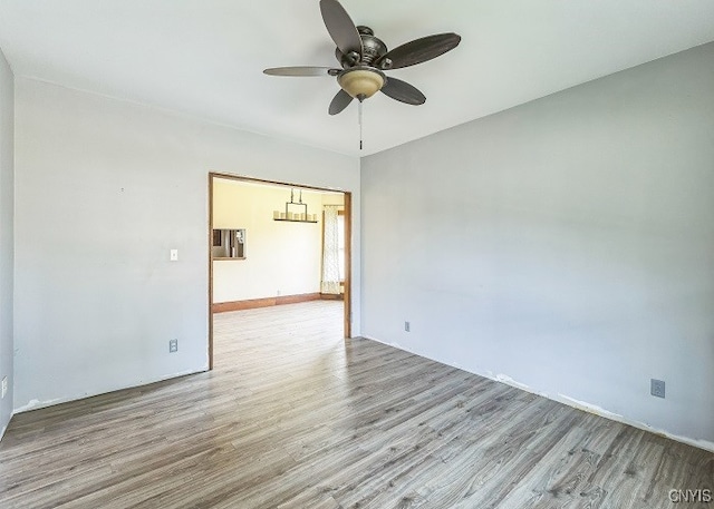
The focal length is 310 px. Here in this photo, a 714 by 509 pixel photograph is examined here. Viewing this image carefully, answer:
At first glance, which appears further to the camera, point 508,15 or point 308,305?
point 308,305

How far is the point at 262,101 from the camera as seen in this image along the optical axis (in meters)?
2.74

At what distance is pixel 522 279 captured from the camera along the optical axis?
2.82m

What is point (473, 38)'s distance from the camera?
6.26ft

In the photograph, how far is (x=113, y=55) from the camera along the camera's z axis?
2.09 metres

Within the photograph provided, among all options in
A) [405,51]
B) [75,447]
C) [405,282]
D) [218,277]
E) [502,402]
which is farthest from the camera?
[218,277]

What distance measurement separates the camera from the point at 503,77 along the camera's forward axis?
2.35 metres

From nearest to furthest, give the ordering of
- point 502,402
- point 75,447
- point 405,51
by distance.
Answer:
point 405,51
point 75,447
point 502,402

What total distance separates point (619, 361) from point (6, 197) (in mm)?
4532

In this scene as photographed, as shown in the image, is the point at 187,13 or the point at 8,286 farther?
the point at 8,286

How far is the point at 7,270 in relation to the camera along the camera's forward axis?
2.18 m

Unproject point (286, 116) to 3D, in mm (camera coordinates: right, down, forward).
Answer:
(-691, -1350, 3033)

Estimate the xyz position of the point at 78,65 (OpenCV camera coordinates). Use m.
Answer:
(-1.98, -1.35, 2.21)

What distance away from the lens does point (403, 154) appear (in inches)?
152

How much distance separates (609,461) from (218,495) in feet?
7.45

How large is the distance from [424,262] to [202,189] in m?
2.54

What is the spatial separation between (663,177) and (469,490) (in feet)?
7.75

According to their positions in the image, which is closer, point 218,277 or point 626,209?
point 626,209

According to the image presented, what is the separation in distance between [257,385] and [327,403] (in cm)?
76

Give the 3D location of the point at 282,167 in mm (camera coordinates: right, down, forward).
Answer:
(-886, -1039, 3713)

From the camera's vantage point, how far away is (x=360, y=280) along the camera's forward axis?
4.48m

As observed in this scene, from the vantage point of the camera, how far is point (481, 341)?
313 cm

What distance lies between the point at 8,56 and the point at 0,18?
1.61ft
